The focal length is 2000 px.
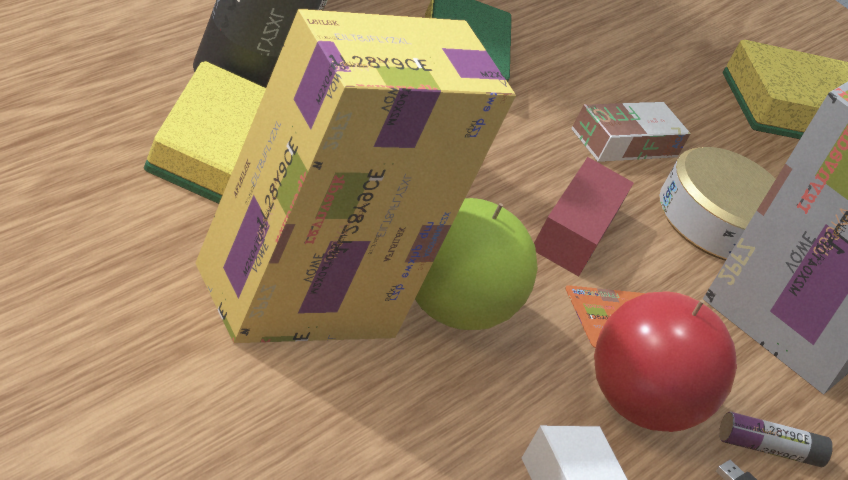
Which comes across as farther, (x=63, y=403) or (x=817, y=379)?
(x=817, y=379)

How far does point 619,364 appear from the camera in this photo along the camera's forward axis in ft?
3.621

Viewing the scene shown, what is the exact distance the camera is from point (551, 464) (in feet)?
3.450

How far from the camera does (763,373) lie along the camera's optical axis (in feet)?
4.021

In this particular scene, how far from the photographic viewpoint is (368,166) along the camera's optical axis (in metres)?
1.009

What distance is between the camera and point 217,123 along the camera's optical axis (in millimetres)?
1166

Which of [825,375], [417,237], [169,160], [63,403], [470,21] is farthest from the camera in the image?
[470,21]

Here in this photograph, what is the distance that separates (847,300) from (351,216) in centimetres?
34.2

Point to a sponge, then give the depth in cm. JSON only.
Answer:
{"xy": [205, 132], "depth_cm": 115.5}

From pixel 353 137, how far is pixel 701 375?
24.9 centimetres

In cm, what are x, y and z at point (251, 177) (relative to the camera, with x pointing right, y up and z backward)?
(-9.0, 3.3, -104.4)

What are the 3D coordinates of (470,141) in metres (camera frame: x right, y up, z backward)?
(0.024, 0.051, -1.027)

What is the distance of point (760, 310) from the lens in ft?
4.065

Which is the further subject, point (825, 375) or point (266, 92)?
point (825, 375)

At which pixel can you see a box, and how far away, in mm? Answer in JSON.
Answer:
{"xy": [630, 131], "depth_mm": 1342}

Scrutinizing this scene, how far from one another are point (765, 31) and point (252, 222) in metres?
0.671

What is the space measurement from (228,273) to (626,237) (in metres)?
0.320

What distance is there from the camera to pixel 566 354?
1165 mm

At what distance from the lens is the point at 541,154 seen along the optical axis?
4.337 ft
